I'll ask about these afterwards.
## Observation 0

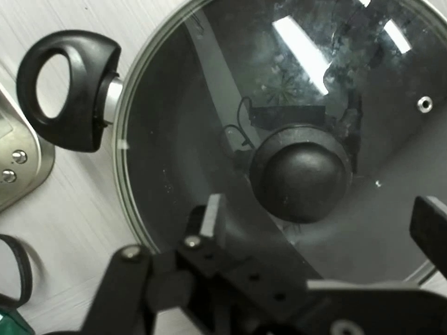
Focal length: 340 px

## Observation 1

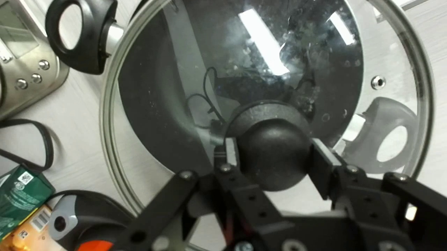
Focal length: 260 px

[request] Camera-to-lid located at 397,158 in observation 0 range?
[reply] 205 mm
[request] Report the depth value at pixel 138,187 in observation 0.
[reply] 249 mm
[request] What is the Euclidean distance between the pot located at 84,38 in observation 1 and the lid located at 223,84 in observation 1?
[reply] 162 mm
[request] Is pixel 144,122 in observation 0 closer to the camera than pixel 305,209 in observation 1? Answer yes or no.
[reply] Yes
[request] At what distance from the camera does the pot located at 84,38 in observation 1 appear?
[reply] 259 mm
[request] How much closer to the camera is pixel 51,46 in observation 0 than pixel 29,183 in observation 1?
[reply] 183 mm
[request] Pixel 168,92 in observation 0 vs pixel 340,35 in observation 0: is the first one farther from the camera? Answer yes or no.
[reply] Yes
